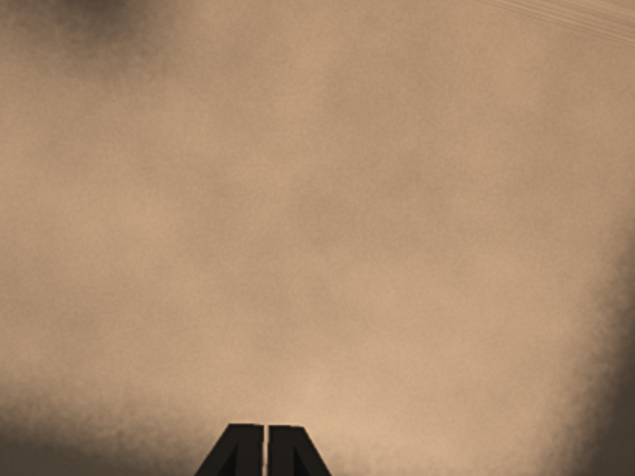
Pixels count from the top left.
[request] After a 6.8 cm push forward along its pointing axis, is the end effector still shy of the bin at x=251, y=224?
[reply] yep
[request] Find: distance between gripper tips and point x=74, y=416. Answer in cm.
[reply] The fingertips are 10.3 cm from point x=74, y=416.
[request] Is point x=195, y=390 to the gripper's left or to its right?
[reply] The answer is left.
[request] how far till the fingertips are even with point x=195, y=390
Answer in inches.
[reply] 2.5 in in the pointing direction.
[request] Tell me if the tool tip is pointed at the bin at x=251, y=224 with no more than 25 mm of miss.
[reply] yep
